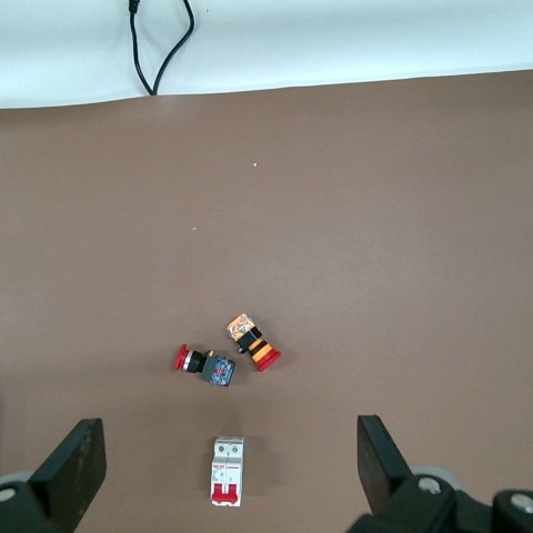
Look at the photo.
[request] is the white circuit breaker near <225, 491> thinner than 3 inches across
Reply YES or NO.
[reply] YES
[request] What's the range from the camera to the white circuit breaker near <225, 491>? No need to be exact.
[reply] approx. 20 inches
